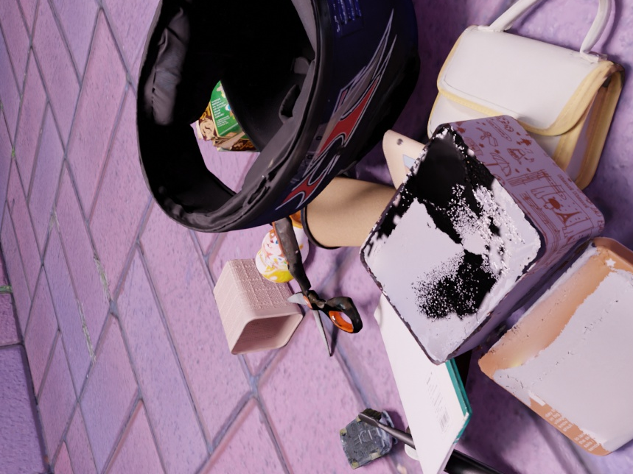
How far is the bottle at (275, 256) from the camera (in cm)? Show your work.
Endpoints: (300, 211), (259, 273)
Real size: about 10.0 cm
Size in the image = sqrt((300 - 259)^2 + (273 - 211)^2) = 74 px
Focal length: about 680 px
Depth = focal length * real size / size in the image = 680 * 10.0 / 74 = 91.9 cm
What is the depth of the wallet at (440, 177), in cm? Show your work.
Endpoints: (391, 177), (492, 177)
Real size: about 9.7 cm
Size in the image = 492 - 391 = 101 px
Depth = focal length * real size / size in the image = 680 * 9.7 / 101 = 65.3 cm
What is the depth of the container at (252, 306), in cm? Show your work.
Endpoints: (251, 259), (251, 352)
Real size: about 13.5 cm
Size in the image = 352 - 259 = 93 px
Depth = focal length * real size / size in the image = 680 * 13.5 / 93 = 98.7 cm
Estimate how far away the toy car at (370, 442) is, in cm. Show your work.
Endpoints: (342, 447), (393, 423)
Real size: about 6.9 cm
Size in the image = sqrt((393 - 342)^2 + (447 - 423)^2) = 56 px
Depth = focal length * real size / size in the image = 680 * 6.9 / 56 = 83.8 cm
